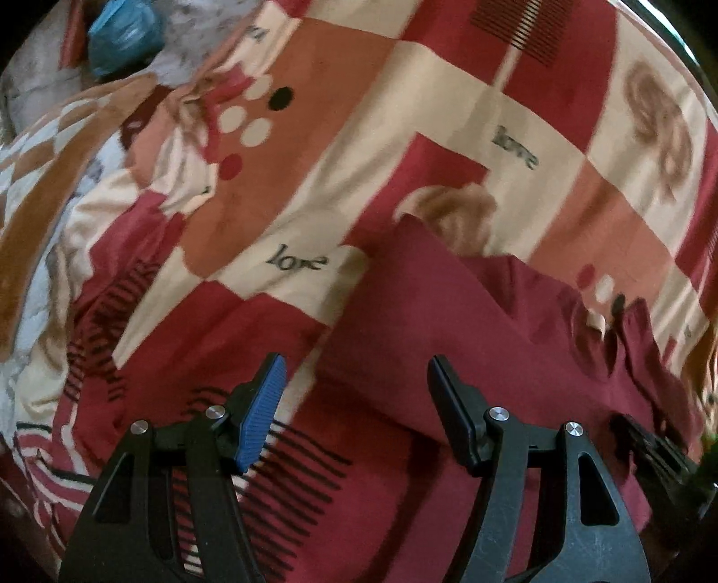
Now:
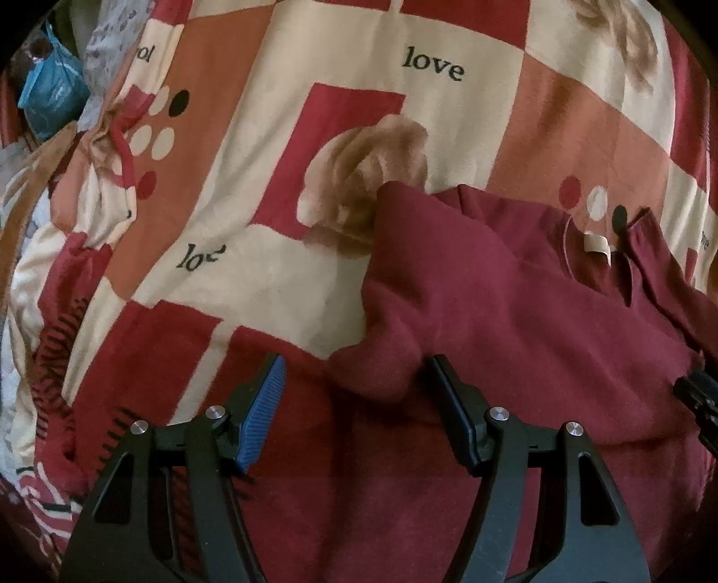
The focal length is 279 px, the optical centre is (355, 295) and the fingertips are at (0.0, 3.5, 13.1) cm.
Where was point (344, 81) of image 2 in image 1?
[441, 139]
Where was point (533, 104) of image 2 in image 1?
[578, 202]
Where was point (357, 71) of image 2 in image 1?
[454, 133]
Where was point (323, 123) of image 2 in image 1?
[417, 172]
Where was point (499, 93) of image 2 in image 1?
[557, 187]
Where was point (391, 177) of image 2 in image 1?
[462, 238]
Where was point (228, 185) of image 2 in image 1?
[323, 200]
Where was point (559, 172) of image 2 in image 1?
[582, 259]
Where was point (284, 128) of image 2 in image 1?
[384, 165]
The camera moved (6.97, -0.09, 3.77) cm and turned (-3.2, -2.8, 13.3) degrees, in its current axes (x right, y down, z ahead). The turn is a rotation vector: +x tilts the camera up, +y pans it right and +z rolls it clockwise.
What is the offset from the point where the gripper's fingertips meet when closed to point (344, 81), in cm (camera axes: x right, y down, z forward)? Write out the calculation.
Match in image 1: (441, 139)
Lens distortion: too large to triangulate
Depth: about 19.2 cm
Right of the camera: about -1.0 cm
Down from the camera: about -18.8 cm
From the fingertips = (right, down, depth) - fingertips = (-1.0, -18.8, 19.2) - (0.0, 3.5, 13.1) = (-1.0, -22.3, 6.1) cm
Between the fingers? no
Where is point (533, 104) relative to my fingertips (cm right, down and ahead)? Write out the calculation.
Match in image 1: (578, 202)
Lens distortion: too large to triangulate
Depth: about 16.7 cm
Right of the camera: about 16.0 cm
Down from the camera: about -17.1 cm
From the fingertips = (right, down, depth) - fingertips = (16.0, -17.1, 16.7) - (0.0, 3.5, 13.1) = (16.0, -20.6, 3.6) cm
Between the fingers? no
